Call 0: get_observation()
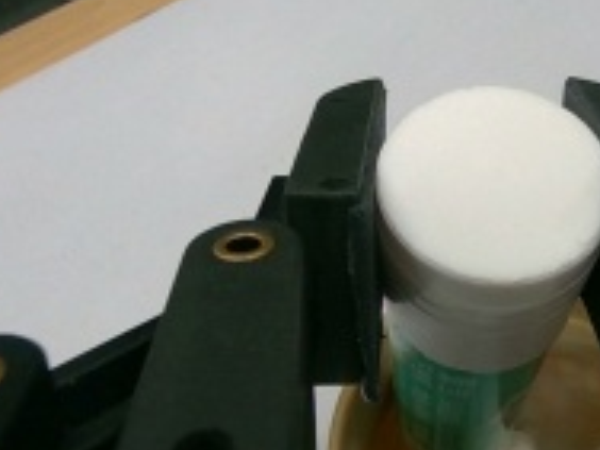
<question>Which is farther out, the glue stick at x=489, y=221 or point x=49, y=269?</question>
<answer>Point x=49, y=269</answer>
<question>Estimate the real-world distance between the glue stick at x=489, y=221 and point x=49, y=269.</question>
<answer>228 millimeters</answer>
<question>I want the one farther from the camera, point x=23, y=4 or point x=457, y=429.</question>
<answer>Point x=23, y=4</answer>
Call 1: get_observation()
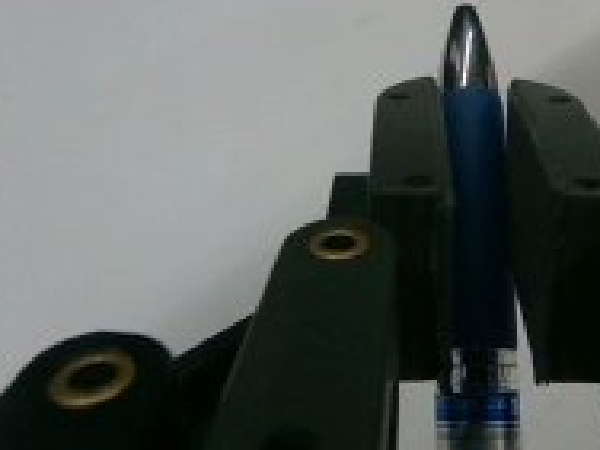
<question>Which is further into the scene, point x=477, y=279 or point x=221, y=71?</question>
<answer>Point x=221, y=71</answer>
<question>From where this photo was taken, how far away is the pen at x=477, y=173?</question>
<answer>96 millimeters</answer>
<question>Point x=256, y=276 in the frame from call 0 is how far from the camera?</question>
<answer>74 millimeters</answer>
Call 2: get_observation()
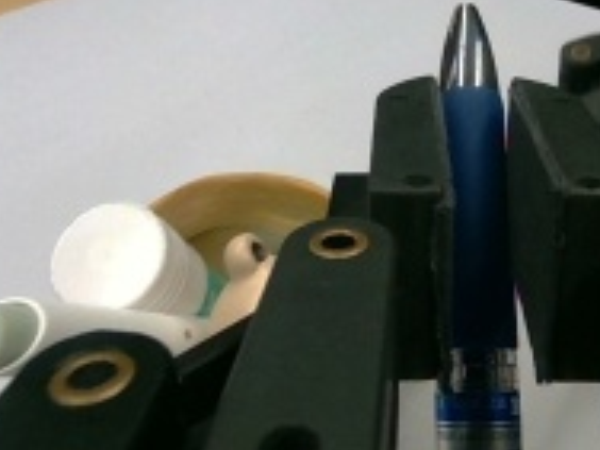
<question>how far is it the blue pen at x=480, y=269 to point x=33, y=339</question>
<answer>70 millimeters</answer>
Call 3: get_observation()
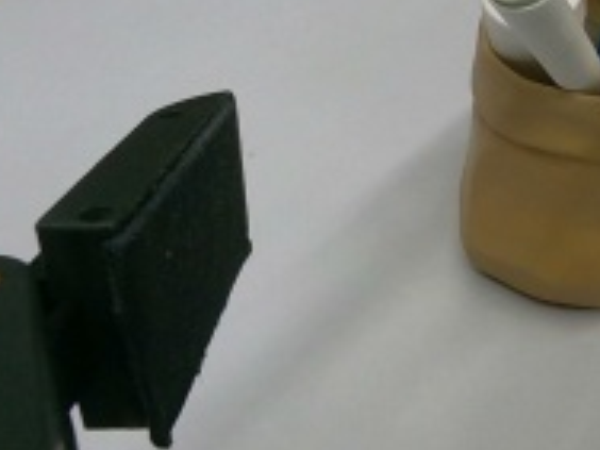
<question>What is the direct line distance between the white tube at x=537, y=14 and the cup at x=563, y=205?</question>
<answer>73 millimeters</answer>
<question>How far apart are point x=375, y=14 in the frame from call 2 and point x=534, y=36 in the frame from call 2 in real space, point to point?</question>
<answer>108 millimeters</answer>
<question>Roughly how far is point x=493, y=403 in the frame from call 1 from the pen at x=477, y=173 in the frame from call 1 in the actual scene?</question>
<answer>31 millimeters</answer>
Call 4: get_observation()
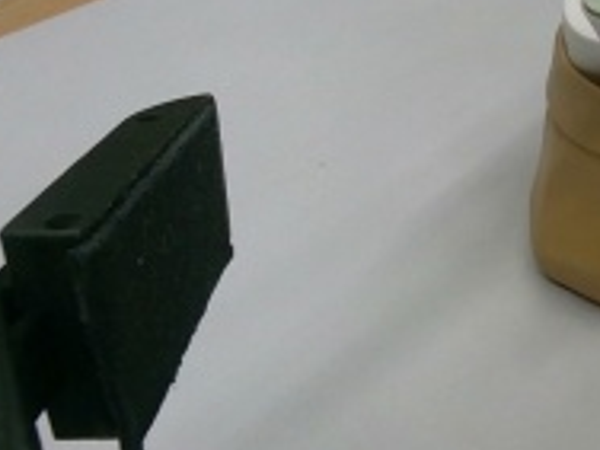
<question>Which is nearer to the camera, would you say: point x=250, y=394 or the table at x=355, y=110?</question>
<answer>Point x=250, y=394</answer>
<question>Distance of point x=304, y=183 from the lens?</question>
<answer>282 millimeters</answer>
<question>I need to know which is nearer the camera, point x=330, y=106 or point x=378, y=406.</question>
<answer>Point x=378, y=406</answer>
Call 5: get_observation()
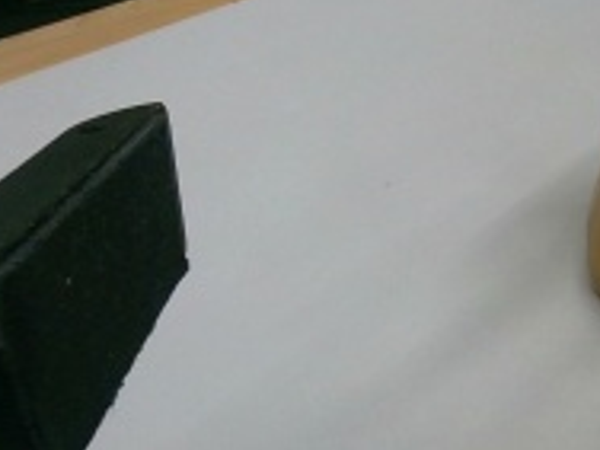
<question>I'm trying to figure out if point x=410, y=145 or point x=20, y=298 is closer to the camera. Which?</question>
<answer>Point x=20, y=298</answer>
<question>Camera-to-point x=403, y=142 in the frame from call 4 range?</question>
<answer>292 millimeters</answer>
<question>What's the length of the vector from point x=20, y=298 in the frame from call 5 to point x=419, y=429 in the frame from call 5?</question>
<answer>173 millimeters</answer>
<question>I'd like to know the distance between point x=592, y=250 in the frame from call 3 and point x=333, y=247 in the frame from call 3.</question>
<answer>90 millimeters</answer>
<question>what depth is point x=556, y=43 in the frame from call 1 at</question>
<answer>211 millimeters</answer>
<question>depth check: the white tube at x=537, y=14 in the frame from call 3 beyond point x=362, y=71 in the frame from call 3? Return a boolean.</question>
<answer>False</answer>
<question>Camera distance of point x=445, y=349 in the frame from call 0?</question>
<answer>94 millimeters</answer>
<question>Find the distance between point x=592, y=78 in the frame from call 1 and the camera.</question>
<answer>203 millimeters</answer>
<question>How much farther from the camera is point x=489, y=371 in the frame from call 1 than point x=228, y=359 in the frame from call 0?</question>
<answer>23 millimeters</answer>
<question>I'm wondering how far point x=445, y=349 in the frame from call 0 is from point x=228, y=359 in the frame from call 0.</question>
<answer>40 millimeters</answer>
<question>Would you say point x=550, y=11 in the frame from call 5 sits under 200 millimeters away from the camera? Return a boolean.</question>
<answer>False</answer>
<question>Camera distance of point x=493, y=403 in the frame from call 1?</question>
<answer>85 millimeters</answer>
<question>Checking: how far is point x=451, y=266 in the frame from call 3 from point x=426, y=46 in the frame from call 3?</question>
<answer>137 millimeters</answer>
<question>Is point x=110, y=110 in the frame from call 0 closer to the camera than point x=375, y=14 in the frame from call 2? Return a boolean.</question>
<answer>True</answer>
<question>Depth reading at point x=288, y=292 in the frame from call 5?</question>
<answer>269 millimeters</answer>
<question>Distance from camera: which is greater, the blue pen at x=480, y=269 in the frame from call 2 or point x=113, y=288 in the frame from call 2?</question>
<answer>Point x=113, y=288 in the frame from call 2</answer>
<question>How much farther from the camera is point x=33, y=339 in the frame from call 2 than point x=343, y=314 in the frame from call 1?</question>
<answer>56 millimeters</answer>
